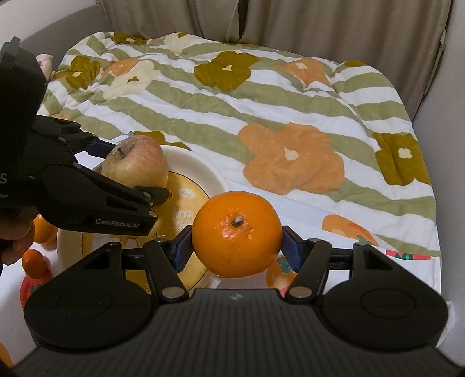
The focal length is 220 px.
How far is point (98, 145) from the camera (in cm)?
19.1
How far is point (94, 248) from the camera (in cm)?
19.5
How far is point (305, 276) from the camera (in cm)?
6.6
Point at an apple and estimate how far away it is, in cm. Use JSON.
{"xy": [138, 161], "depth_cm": 18.8}
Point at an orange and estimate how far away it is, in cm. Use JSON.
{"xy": [236, 228], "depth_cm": 11.3}
